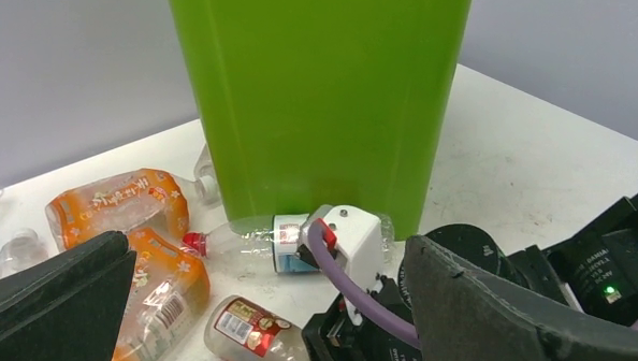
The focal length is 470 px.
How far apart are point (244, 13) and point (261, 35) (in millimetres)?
23

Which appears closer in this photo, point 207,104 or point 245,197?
point 207,104

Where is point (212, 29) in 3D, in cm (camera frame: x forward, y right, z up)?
(39.0, -9.1, 12.8)

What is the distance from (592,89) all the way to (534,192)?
0.283 m

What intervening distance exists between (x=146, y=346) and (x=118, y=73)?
1.428ft

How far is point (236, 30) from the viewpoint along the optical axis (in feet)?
1.276

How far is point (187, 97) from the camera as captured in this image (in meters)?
0.760

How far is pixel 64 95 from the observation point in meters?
0.641

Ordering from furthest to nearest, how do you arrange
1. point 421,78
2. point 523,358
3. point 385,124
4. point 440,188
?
point 440,188 > point 385,124 > point 421,78 > point 523,358

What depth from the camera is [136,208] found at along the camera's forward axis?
1.698 ft

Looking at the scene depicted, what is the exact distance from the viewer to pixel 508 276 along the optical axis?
0.754ft

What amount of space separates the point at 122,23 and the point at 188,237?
0.345m

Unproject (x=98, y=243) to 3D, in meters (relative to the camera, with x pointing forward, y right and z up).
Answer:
(0.123, -0.061, -0.017)

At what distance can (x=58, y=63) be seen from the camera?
0.616 m

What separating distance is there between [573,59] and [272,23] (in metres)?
0.614

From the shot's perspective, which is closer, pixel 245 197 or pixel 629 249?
pixel 629 249

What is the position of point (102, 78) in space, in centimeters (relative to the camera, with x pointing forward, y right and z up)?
(66.1, -31.9, 15.0)

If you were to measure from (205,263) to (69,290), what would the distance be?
0.420 m

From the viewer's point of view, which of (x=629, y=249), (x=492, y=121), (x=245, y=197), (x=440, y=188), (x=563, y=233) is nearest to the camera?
(x=629, y=249)

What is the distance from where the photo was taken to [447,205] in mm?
604

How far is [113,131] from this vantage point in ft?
2.335

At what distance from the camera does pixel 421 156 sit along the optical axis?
47.6 cm

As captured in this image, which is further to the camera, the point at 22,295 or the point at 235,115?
the point at 235,115
